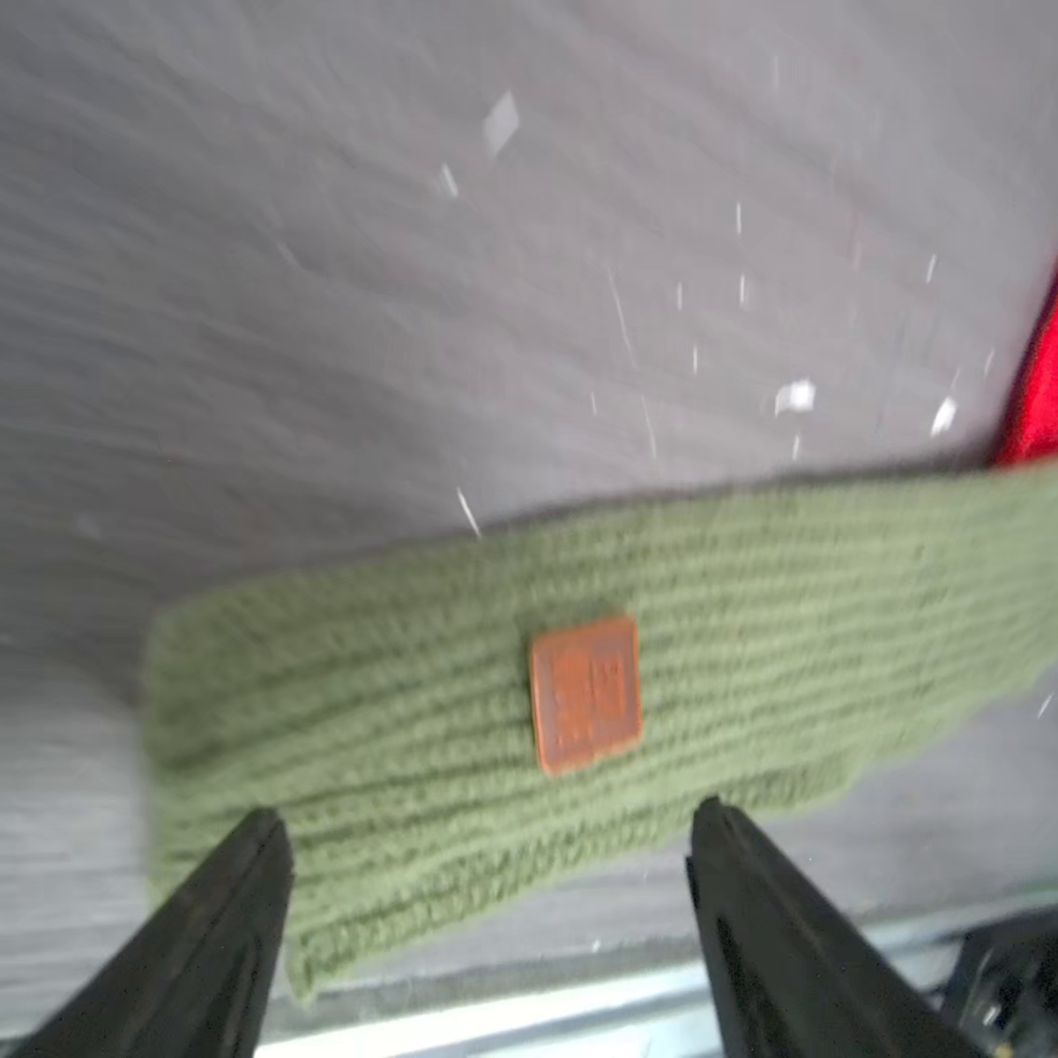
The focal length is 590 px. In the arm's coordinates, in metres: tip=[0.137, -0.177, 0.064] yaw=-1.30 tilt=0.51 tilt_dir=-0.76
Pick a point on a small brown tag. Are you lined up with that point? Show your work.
Small brown tag: pixel (587, 707)
Going straight down, the gripper lands at: (385, 698)
Gap right in the image ≈ 0.053 m
Gap up in the image ≈ -0.012 m
Image right, in the arm's axes = (cos(yaw), sin(yaw)) = (cos(-1.30), sin(-1.30)) = (0.267, -0.964)
Image up, in the arm's axes = (-sin(yaw), cos(yaw)) = (0.964, 0.267)
Move = gap right · image right + gap up · image up = 0.053 · (0.267, -0.964) + (-0.012) · (0.964, 0.267) = (0.003, -0.054) m
Goal = tip + move = (0.137, -0.177) + (0.003, -0.054) = (0.140, -0.231) m
Length of the move = √(0.003² + (-0.054)²) = 0.054 m
Lined up (within 0.02 m)? 0.054 ≥ 0.02, so no
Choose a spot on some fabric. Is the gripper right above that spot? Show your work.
Fabric: pixel (834, 611)
Going straight down, the gripper lands at: (385, 698)
Gap right in the image ≈ 0.154 m
Gap up in the image ≈ -0.004 m
Image right, in the arm's axes = (cos(yaw), sin(yaw)) = (cos(-1.30), sin(-1.30)) = (0.267, -0.964)
Image up, in the arm's axes = (-sin(yaw), cos(yaw)) = (0.964, 0.267)
Move = gap right · image right + gap up · image up = 0.154 · (0.267, -0.964) + (-0.004) · (0.964, 0.267) = (0.037, -0.150) m
Goal = tip + move = (0.137, -0.177) + (0.037, -0.150) = (0.174, -0.327) m
Length of the move = √(0.037² + (-0.150)²) = 0.154 m
Lined up (within 0.02 m)? 0.154 ≥ 0.02, so no
